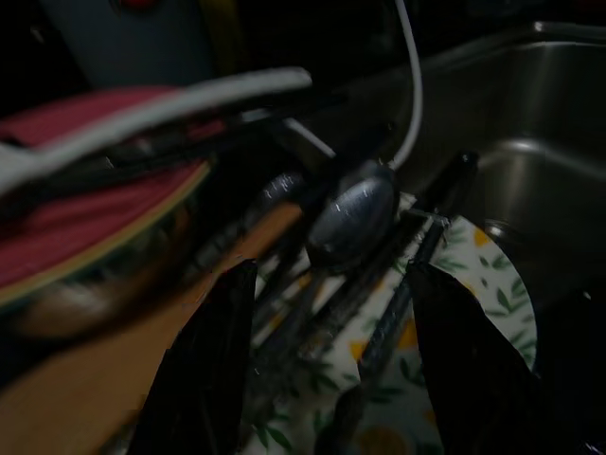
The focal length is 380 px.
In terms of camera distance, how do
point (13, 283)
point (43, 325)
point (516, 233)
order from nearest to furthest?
point (13, 283) < point (43, 325) < point (516, 233)

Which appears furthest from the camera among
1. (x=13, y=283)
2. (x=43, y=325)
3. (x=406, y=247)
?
(x=406, y=247)

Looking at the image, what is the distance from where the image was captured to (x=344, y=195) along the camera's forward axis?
9.61 inches

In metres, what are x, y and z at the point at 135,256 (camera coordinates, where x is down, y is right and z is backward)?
(0.013, -0.087, -0.196)

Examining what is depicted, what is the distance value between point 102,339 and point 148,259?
0.049 m

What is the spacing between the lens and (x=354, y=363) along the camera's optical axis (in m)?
0.189

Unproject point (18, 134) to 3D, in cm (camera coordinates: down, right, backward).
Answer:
(-6.7, -19.5, -25.4)

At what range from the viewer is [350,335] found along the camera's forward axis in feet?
0.662

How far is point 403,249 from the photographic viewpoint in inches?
9.06

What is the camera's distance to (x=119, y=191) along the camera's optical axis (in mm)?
192

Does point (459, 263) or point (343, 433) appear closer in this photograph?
point (343, 433)

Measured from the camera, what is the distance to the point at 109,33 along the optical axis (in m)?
0.281

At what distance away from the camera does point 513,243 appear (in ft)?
1.811

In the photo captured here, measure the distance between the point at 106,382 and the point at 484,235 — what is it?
22.4cm

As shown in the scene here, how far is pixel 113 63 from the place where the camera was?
29.6cm

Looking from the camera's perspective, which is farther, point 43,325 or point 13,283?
point 43,325

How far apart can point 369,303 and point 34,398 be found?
17.8 cm

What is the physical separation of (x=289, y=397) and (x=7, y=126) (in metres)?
0.271

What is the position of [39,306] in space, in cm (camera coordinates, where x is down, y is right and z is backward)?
(3.6, -12.8, -18.0)

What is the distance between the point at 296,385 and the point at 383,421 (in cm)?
4.4

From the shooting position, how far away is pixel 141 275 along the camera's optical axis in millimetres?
206

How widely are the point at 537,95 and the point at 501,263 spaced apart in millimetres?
553

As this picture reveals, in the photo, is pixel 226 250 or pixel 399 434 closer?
pixel 399 434
